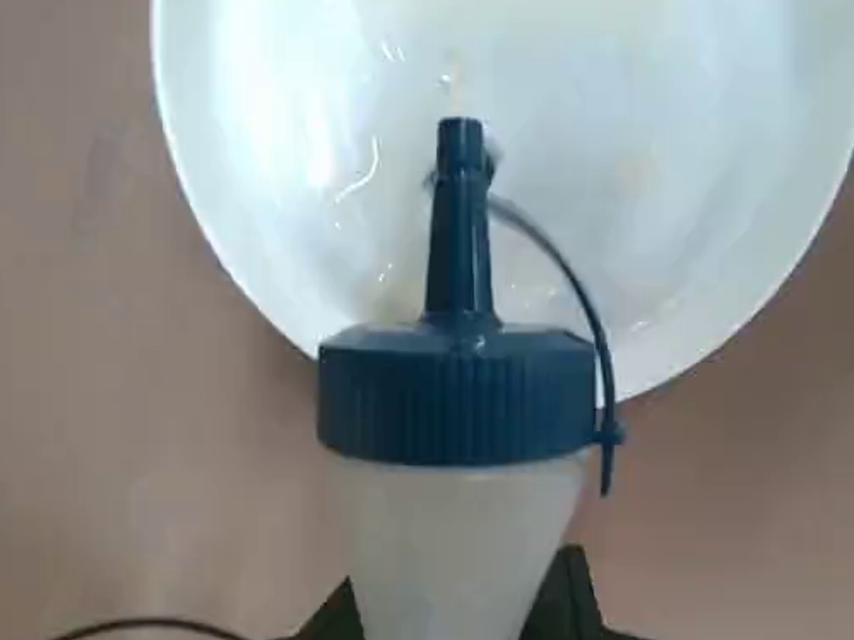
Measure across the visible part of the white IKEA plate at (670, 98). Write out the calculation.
True size ≈ 18.0 cm
Opposite edges: (180, 174), (842, 174)
Apparent size = 842 - 180 = 662 px
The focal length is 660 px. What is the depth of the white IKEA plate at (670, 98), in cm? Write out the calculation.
Distance from the camera = focal length × true size / apparent size = 660 × 18.0 / 662 = 17.9 cm
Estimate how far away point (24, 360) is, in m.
0.201
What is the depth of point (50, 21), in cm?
16.4
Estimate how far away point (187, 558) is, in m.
0.242
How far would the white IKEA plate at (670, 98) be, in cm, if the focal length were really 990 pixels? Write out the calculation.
Distance from the camera = focal length × true size / apparent size = 990 × 18.0 / 662 = 26.9 cm
